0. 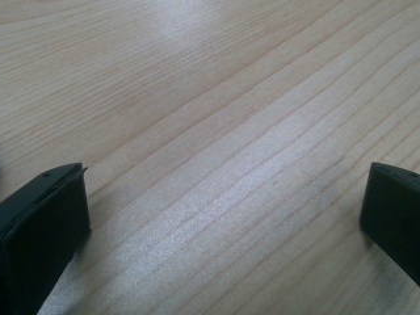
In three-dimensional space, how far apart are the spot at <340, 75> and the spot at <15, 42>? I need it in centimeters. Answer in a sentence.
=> The spot at <340, 75> and the spot at <15, 42> are 15.1 centimeters apart.
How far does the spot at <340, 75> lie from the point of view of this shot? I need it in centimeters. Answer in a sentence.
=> The camera is separated from the spot at <340, 75> by 12.8 centimeters.
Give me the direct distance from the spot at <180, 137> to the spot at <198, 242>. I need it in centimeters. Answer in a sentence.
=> From the spot at <180, 137> to the spot at <198, 242> it is 4.0 centimeters.
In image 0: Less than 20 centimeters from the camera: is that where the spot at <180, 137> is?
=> yes
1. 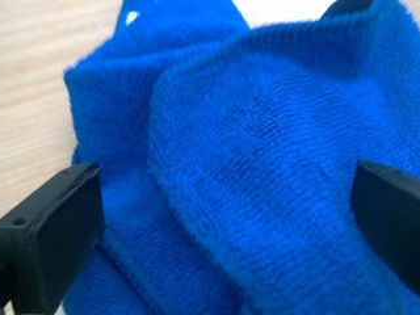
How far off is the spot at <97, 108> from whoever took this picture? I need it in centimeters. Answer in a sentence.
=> The distance between the lens and the spot at <97, 108> is 10.5 centimeters.
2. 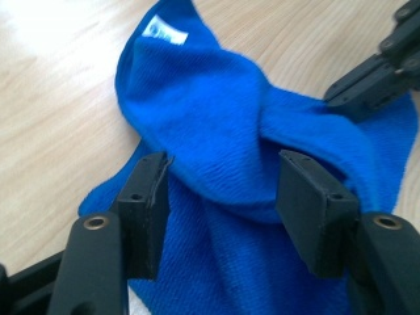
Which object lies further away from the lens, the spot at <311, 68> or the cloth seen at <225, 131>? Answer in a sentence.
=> Given the spot at <311, 68> and the cloth seen at <225, 131>, the farther one from the lens is the spot at <311, 68>.
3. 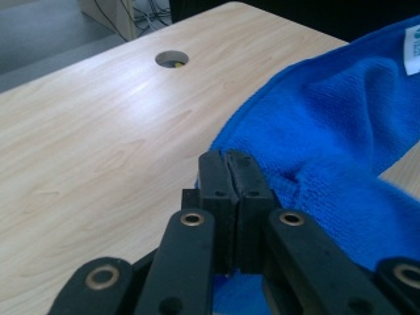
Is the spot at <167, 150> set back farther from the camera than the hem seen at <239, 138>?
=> yes
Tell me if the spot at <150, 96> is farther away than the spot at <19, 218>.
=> yes
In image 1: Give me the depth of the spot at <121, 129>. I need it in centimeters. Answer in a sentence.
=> From the lens, the spot at <121, 129> is about 10.7 centimeters away.
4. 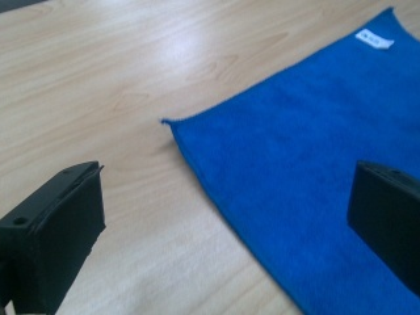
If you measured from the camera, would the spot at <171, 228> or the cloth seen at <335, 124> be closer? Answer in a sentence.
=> Between the cloth seen at <335, 124> and the spot at <171, 228>, the nearer to the camera turns out to be the spot at <171, 228>.
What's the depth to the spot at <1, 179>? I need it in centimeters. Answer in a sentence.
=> The spot at <1, 179> is at a depth of 18.1 centimeters.
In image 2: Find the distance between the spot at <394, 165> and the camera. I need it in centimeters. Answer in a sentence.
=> The depth of the spot at <394, 165> is 17.3 centimeters.
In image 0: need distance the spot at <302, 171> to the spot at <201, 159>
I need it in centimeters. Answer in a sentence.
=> Between the spot at <302, 171> and the spot at <201, 159>, the distance is 3.7 centimeters.
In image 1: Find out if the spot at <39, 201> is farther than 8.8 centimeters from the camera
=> no
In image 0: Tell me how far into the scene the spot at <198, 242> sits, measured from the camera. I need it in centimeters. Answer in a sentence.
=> The picture puts the spot at <198, 242> at a depth of 9.3 centimeters.
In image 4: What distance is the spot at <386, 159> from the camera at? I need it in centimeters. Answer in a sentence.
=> The distance between the camera and the spot at <386, 159> comes out to 22.2 centimeters.
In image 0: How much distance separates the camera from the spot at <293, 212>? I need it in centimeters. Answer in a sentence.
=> The camera is separated from the spot at <293, 212> by 9.9 centimeters.
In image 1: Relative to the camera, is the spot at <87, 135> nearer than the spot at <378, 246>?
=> no
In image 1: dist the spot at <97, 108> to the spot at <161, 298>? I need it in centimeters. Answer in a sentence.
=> From the spot at <97, 108> to the spot at <161, 298> it is 7.1 centimeters.
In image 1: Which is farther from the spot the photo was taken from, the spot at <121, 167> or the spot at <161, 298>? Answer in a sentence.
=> Depth comparison of the spot at <121, 167> and the spot at <161, 298>: the farther is the spot at <121, 167>.
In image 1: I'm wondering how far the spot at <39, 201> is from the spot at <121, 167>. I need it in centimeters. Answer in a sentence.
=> The spot at <39, 201> lies at a distance from the spot at <121, 167> of about 4.3 centimeters.
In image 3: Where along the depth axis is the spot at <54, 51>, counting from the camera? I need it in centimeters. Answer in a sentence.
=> The spot at <54, 51> appears at a camera distance of 146.5 centimeters.
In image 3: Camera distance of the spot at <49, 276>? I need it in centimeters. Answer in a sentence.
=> The spot at <49, 276> appears at a camera distance of 20.4 centimeters.
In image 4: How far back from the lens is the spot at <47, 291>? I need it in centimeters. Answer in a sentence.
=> The spot at <47, 291> is at a depth of 6.3 centimeters.
